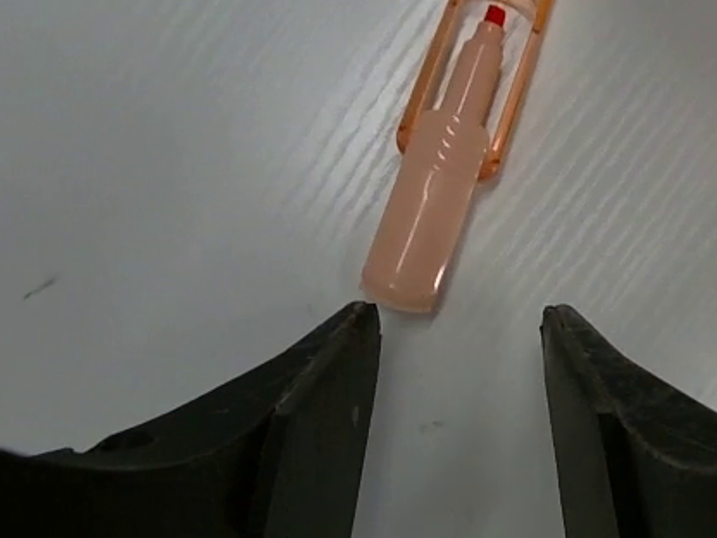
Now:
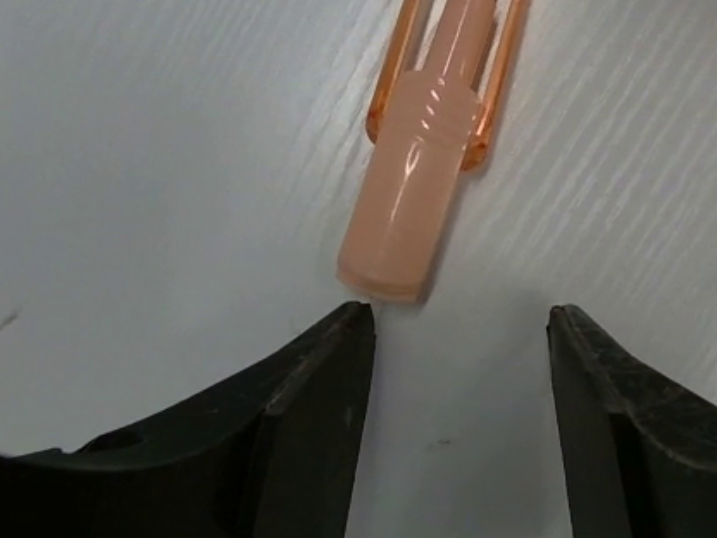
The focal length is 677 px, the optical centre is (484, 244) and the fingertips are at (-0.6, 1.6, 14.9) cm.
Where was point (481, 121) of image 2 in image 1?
[496, 141]
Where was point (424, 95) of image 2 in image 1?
[441, 130]
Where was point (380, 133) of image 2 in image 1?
[406, 149]
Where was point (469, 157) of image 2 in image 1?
[484, 171]
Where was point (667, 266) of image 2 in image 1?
[648, 278]
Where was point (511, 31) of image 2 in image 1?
[525, 64]
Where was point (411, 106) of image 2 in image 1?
[429, 138]
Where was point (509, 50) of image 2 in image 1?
[523, 80]
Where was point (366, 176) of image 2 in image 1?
[390, 195]
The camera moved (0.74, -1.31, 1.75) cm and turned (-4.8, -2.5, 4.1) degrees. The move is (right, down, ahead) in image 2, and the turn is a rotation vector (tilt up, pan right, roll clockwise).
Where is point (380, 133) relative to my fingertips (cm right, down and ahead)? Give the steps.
Same point in image 1: (406, 149)
Lens distortion: small
With the camera's turn undone = (406, 149) rotated by (4.8, 2.5, -4.1) degrees = (426, 96)
Parallax in x = 426 - 380 = 46 px
Pixels from centre = 426 - 484 = -58 px
Depth = (focal length * move right - pixels from centre * move ahead) / parallax = (677 * 0.74 - (-58) * 1.75) / 46 = (500.98 - (-101.5)) / 46 = 602.48 / 46 = 13.1 cm
Right of the camera = (x - centre x) * depth / focal length = (380 - 484) * 13.1 / 677 = -2.0 cm
Down from the camera = (y - centre y) * depth / focal length = (133 - 244) * 13.1 / 677 = -2.1 cm
Offset = (right, down, depth) - fingertips = (-2.0, -2.1, 13.1) - (-0.6, 1.6, 14.9) = (-1.4, -3.7, -1.8) cm
Between the fingers? no
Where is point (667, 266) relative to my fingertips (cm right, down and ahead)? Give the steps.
Same point in image 1: (648, 278)
Lens distortion: small
With the camera's turn undone = (648, 278) rotated by (4.8, 2.5, -4.1) degrees = (680, 208)
Parallax in y = 208 - 266 = -58 px
Pixels from centre = 208 - 244 = -36 px
Depth = (focal length * move down - pixels from centre * move ahead) / parallax = (677 * (-1.31) - (-36) * 1.75) / (-58) = (-886.87 - (-63)) / (-58) = -823.87 / (-58) = 14.2 cm
Right of the camera = (x - centre x) * depth / focal length = (667 - 484) * 14.2 / 677 = 3.8 cm
Down from the camera = (y - centre y) * depth / focal length = (266 - 244) * 14.2 / 677 = 0.5 cm
Offset = (right, down, depth) - fingertips = (3.8, 0.5, 14.2) - (-0.6, 1.6, 14.9) = (4.4, -1.1, -0.7) cm
Between the fingers? maybe
